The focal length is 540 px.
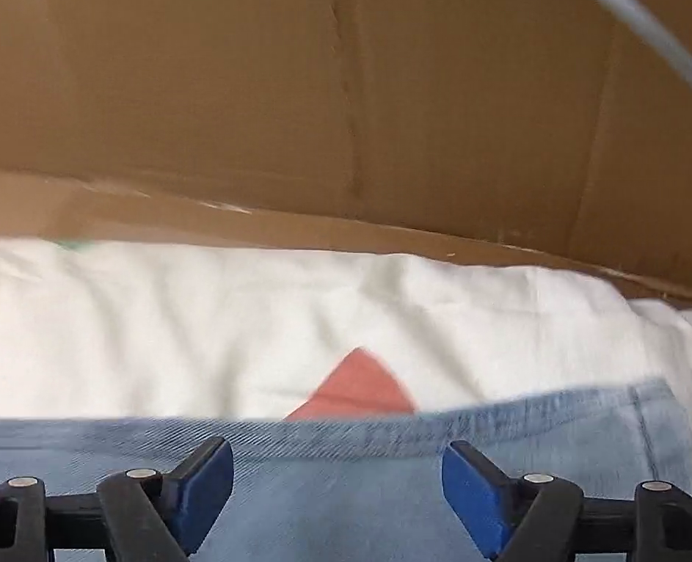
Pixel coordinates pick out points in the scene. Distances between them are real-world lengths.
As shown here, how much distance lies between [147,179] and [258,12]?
131 mm

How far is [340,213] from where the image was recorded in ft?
0.852

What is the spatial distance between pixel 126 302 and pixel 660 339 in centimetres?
24.9

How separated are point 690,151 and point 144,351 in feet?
0.783

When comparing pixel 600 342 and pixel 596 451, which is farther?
pixel 600 342

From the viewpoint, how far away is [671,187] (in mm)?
178

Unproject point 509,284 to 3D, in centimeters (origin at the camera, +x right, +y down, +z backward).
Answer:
(7.2, 0.1, -23.4)

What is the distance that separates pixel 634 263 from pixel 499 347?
0.230 ft

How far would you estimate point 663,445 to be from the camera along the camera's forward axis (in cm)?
17.0

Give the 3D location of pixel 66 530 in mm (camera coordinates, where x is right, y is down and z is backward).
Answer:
(-47, 41, -75)

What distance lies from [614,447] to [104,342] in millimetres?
223

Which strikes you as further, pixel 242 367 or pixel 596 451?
pixel 242 367

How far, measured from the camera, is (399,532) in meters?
0.169

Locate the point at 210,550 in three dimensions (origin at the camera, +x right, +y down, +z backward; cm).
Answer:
(-4.8, 9.3, -16.9)

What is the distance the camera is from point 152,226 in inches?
12.04

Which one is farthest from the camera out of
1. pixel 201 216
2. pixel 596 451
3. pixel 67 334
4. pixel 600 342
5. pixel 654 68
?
pixel 201 216

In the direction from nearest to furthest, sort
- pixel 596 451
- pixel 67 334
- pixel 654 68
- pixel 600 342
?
pixel 654 68, pixel 596 451, pixel 600 342, pixel 67 334

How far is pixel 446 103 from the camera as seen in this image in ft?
0.650

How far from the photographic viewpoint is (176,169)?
283 millimetres

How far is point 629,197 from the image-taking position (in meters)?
0.189

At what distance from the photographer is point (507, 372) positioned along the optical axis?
203 millimetres

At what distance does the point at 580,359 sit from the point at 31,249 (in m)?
0.307

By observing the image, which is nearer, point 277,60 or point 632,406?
point 632,406
